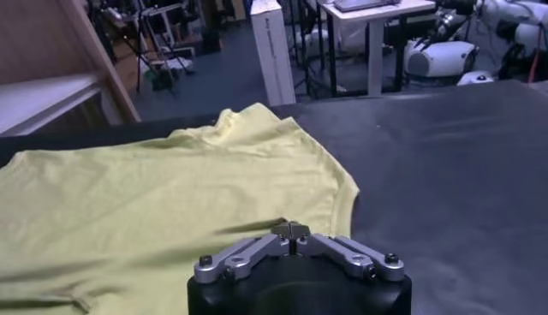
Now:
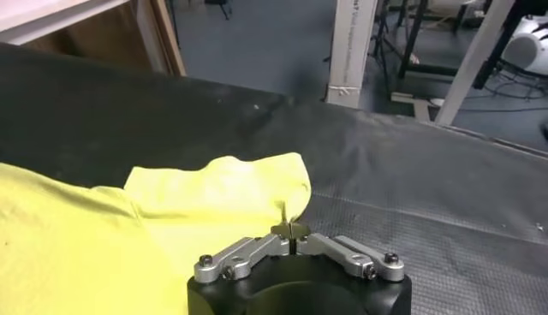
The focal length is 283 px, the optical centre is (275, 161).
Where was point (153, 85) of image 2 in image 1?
[139, 126]
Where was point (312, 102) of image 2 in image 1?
[248, 107]
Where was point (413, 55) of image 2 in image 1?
[339, 86]
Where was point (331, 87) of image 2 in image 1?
hidden
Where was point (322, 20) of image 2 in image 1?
[258, 78]
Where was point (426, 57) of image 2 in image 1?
[351, 85]
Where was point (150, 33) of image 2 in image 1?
[114, 115]
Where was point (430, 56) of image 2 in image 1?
[353, 83]
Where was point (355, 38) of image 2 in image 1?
[280, 77]
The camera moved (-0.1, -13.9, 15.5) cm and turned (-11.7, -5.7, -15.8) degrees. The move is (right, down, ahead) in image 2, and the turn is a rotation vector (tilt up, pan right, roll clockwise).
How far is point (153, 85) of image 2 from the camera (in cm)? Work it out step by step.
In image 1: (139, 126)
Lens distortion: small
With the camera's turn undone = (139, 126) rotated by (11.7, 5.7, 15.8) degrees = (188, 35)
Disparity in y = 35 - 85 = -50 px
Pixels from centre = 35 - 161 = -126 px
Depth = (focal length · move down - pixels from centre · move ahead) / disparity = (283 · (-13.9) - (-126) · 15.5) / (-50) = (-3933.7 - (-1953)) / (-50) = -1980.7 / (-50) = 39.6 cm
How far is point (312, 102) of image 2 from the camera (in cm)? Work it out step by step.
In image 1: (248, 107)
Lens distortion: small
With the camera's turn undone = (248, 107) rotated by (11.7, 5.7, 15.8) degrees = (300, 43)
Disparity in y = 43 - 102 = -59 px
Pixels from centre = 43 - 161 = -118 px
Depth = (focal length · move down - pixels from centre · move ahead) / disparity = (283 · (-13.9) - (-118) · 15.5) / (-59) = (-3933.7 - (-1829)) / (-59) = -2104.7 / (-59) = 35.7 cm
